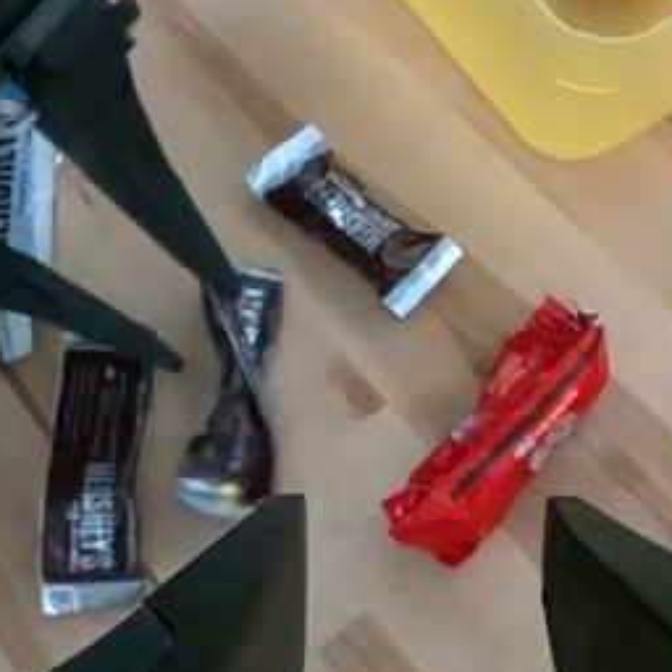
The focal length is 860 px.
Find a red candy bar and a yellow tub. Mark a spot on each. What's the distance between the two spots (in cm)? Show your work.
Red candy bar: pixel (544, 387), depth ≈ 23.4 cm
Yellow tub: pixel (586, 53), depth ≈ 23.2 cm
Offset across the image ≈ 9.1 cm
Depth offset = 23.4 − 23.2 = 0.2 cm
Total distance = √(offset across the image² + depth offset²) = √(9.1² + 0.2²) = 9.1 cm
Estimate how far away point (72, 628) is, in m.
0.241
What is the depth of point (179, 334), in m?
0.272
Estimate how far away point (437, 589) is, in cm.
24.1
